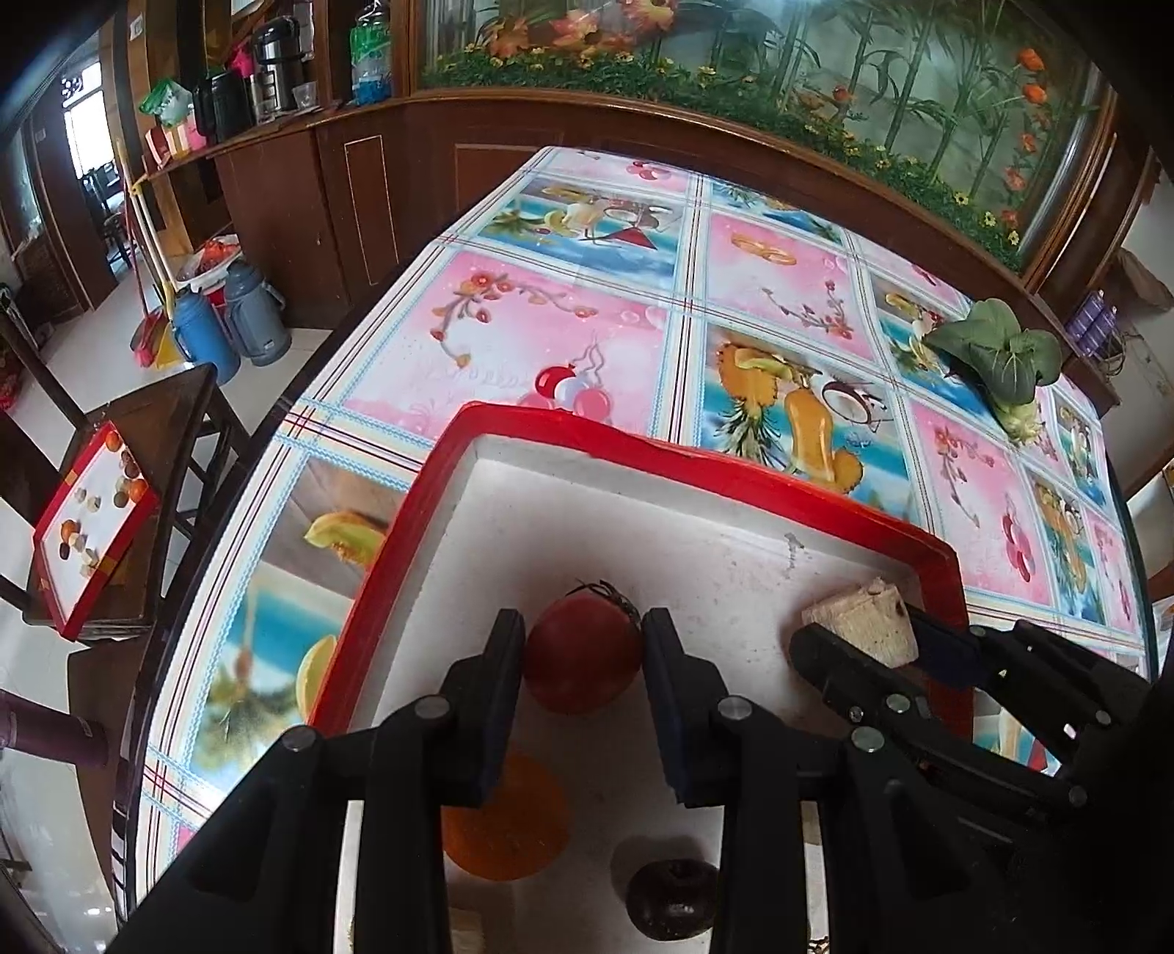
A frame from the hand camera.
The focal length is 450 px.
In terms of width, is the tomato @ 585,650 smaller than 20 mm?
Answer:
no
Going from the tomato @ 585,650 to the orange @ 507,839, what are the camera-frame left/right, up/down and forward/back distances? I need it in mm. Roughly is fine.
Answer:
left: 18 mm, down: 44 mm and back: 22 mm
